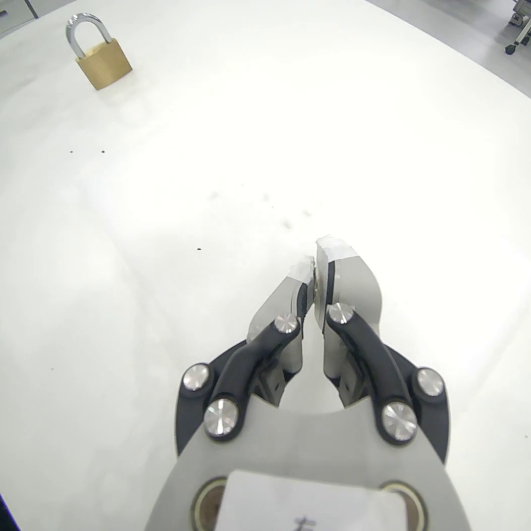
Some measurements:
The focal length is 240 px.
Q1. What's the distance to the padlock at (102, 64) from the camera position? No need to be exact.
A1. 23 cm.

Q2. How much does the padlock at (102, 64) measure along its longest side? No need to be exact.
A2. 6 cm.

